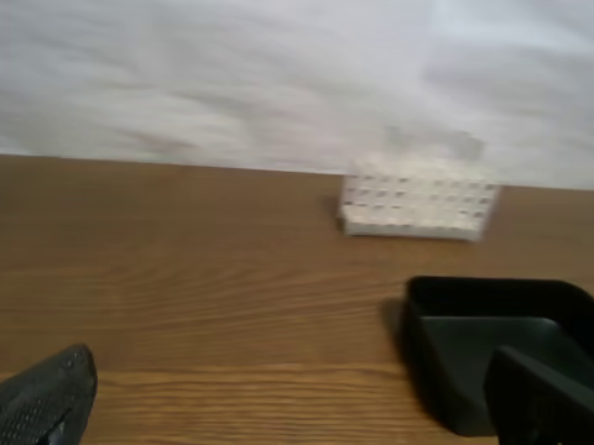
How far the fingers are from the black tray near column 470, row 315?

34.3cm

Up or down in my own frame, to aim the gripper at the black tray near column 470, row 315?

down

